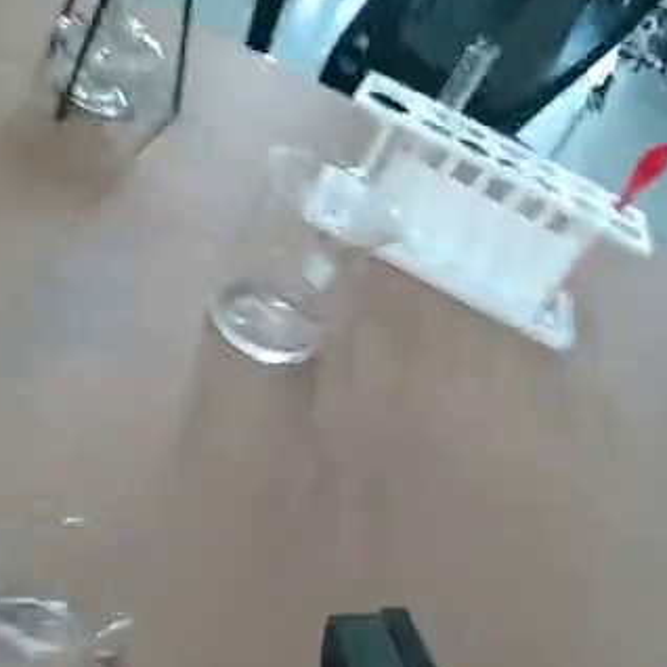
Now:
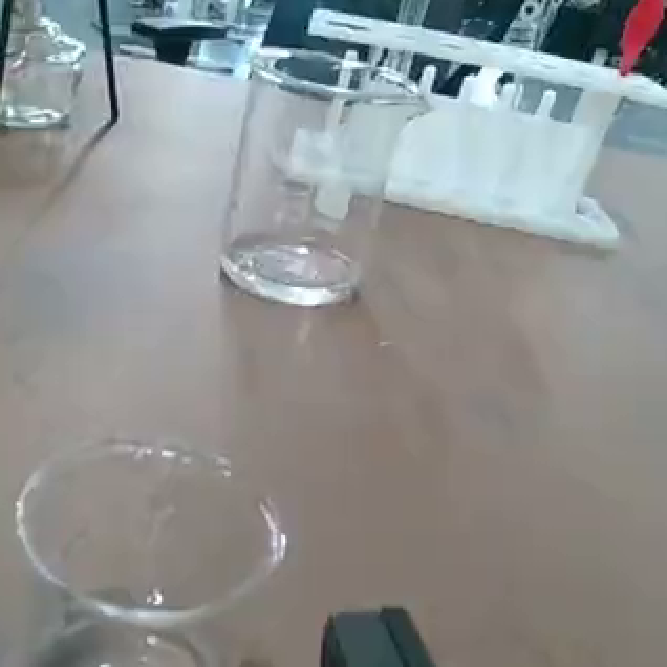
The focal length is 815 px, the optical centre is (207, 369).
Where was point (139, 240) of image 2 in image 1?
[153, 262]
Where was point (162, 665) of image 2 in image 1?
[56, 642]
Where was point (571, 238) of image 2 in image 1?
[530, 334]
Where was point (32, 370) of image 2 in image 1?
[32, 379]
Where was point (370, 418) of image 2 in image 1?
[276, 480]
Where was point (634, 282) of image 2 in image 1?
[565, 391]
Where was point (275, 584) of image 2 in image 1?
[153, 601]
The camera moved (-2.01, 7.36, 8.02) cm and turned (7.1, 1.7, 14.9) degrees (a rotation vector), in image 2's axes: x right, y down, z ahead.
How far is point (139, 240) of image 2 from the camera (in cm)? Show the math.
Match in image 1: (153, 262)
Lens distortion: small
With the camera's turn undone = (153, 262) rotated by (-7.1, -1.7, -14.9) degrees = (117, 383)
Parallax in y = 383 - 240 = 143 px
Pixels from centre = 383 - 369 = 14 px
Depth = (focal length * move down - pixels from centre * move ahead) / parallax = (815 * 7.36 - 14 * 8.02) / 143 = (5998.4 - 112.28) / 143 = 5886.12 / 143 = 41.2 cm
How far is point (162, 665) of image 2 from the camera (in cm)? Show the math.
Match in image 1: (56, 642)
Lens distortion: small
With the camera's turn undone = (56, 642) rotated by (-7.1, -1.7, -14.9) degrees = (116, 796)
Parallax in y = 796 - 665 = 131 px
Pixels from centre = 796 - 369 = 427 px
Depth = (focal length * move down - pixels from centre * move ahead) / parallax = (815 * 7.36 - 427 * 8.02) / 131 = (5998.4 - 3424.54) / 131 = 2573.86 / 131 = 19.6 cm
